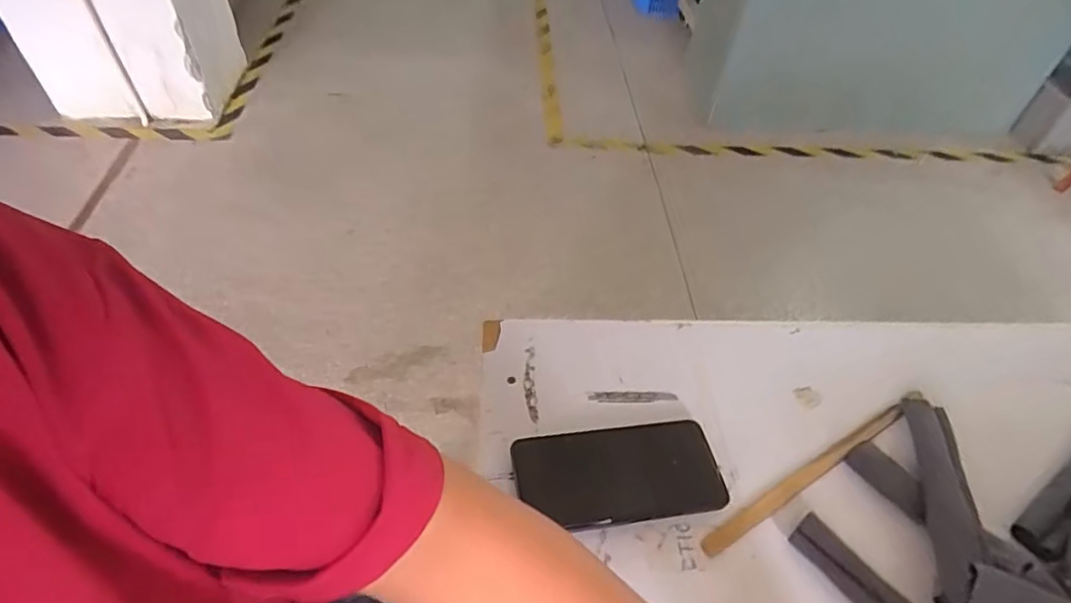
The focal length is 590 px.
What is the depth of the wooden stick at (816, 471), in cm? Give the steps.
Endpoints: (703, 551), (919, 391)
Real size ≈ 22.3 cm
Size in pixels = √((919 − 703)² + (551 − 391)²) = 269 px
Distance = focal length × real size ÷ size in pixels = 590 × 22.3 ÷ 269 = 48.9 cm
